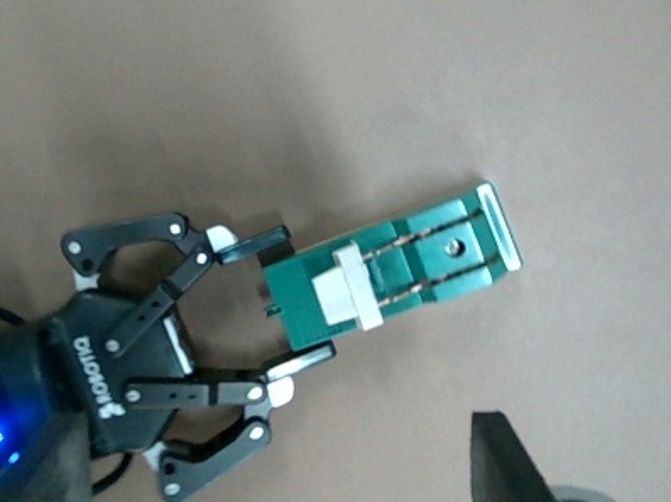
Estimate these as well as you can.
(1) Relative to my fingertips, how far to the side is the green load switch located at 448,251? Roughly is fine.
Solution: right 71 mm
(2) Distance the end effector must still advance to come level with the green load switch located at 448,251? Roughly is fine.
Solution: approximately 141 mm
